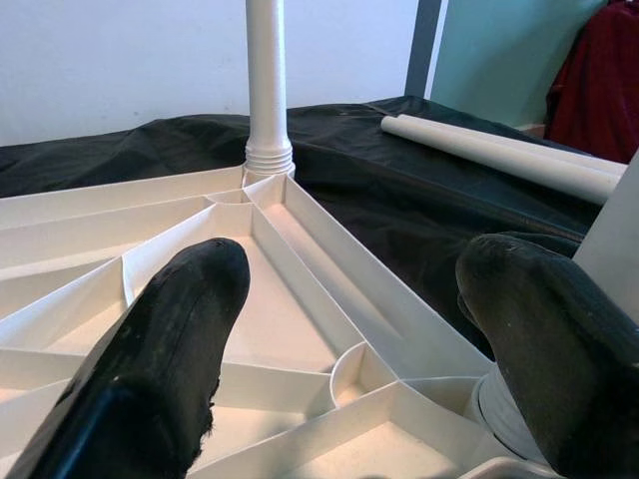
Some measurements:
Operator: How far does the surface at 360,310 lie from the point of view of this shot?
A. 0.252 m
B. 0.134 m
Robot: A. 0.252 m
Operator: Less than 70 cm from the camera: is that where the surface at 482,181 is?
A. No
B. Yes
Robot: B. Yes
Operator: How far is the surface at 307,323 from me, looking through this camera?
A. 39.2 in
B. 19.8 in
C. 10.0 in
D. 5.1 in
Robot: C. 10.0 in
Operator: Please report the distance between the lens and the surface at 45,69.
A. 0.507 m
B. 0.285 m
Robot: A. 0.507 m
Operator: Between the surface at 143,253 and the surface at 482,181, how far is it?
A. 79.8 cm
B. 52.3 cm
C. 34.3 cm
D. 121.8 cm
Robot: C. 34.3 cm
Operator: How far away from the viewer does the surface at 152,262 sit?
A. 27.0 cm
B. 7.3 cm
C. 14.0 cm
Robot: A. 27.0 cm
